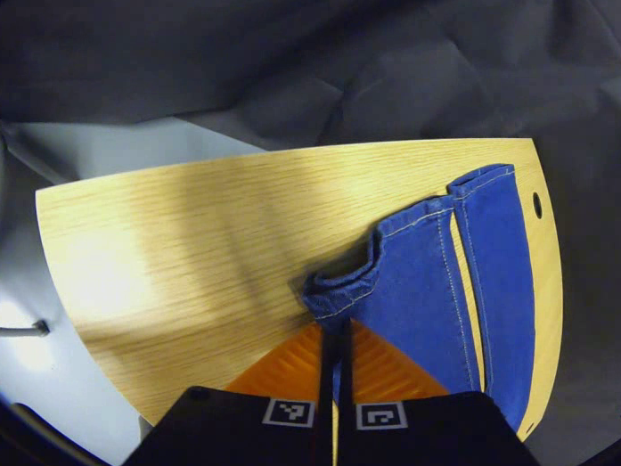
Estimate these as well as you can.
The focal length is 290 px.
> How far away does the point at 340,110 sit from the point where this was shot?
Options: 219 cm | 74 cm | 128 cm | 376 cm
74 cm
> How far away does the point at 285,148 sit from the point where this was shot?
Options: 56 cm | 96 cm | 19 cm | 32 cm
96 cm
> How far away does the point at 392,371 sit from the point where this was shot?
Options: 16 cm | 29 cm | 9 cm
9 cm
